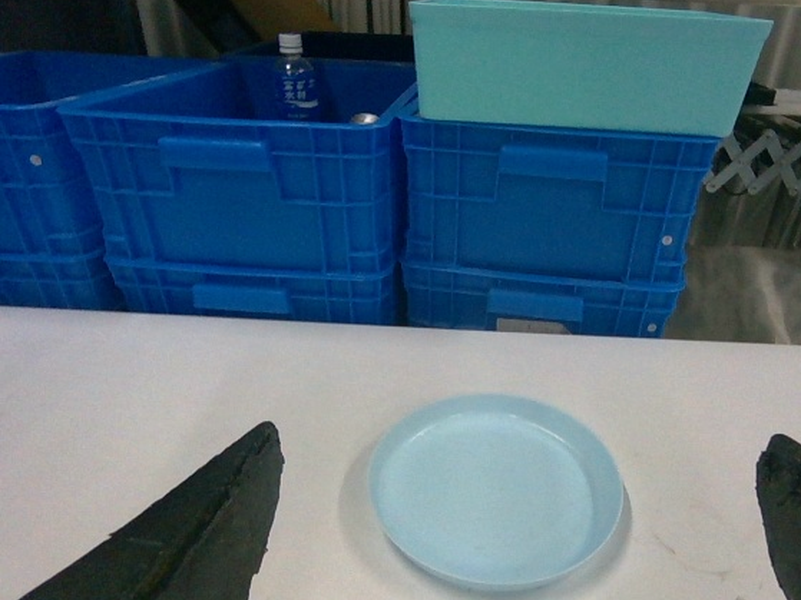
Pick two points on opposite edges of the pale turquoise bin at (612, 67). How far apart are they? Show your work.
True span ≈ 30.3 cm
Edges: (416, 56), (752, 76)
Span in the image = √((752 − 416)² + (76 − 56)²) = 337 px
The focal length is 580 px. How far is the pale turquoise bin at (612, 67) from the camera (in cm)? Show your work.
Distance = focal length × true span ÷ span in the image = 580 × 30.3 ÷ 337 = 52.1 cm
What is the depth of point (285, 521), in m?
0.395
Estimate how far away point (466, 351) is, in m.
0.587
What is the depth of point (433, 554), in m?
0.377
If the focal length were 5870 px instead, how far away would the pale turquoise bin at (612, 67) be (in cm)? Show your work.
Distance = focal length × true span ÷ span in the image = 5870 × 30.3 ÷ 337 = 527.8 cm
